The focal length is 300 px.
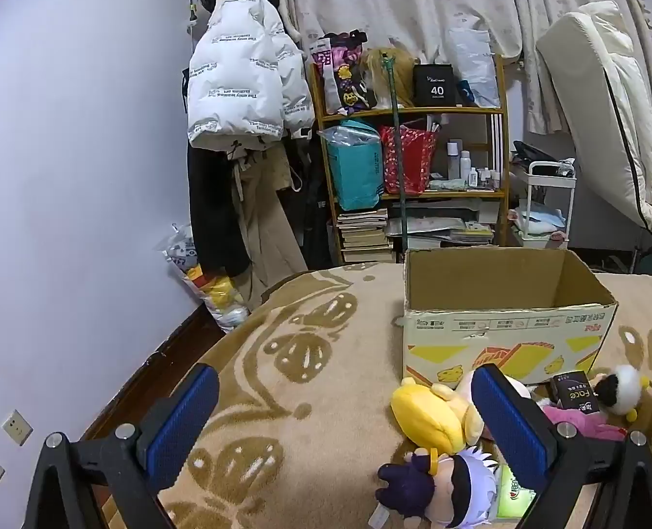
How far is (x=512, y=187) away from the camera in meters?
0.987

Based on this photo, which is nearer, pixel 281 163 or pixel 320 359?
pixel 320 359

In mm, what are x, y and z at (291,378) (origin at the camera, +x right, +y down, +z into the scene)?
(-47, 150, 374)

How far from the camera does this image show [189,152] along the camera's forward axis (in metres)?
0.961

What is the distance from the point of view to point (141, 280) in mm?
969

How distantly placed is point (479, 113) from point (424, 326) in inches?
39.48

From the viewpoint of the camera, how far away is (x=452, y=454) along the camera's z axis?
19.6cm

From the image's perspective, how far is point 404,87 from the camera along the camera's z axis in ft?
3.091

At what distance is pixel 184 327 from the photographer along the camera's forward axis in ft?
3.803

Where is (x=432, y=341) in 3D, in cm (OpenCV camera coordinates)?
(10.1, 7.3, 26.8)

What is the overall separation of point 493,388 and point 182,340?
1276 millimetres

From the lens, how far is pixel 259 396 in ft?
1.153

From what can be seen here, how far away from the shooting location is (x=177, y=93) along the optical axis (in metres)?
1.038

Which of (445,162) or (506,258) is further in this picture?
(445,162)

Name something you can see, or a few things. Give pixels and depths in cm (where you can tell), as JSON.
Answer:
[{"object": "yellow plush", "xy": [429, 414], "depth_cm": 20.3}, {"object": "cluttered wooden shelf", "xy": [412, 156], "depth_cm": 100.0}, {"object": "white fluffy chick", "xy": [618, 390]}, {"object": "plush doll", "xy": [441, 494], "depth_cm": 16.6}, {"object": "open cardboard box", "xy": [504, 327], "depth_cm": 24.1}]

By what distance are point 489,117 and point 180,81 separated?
4.456 ft

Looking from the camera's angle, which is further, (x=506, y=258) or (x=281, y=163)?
(x=281, y=163)

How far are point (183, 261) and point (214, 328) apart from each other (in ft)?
1.351
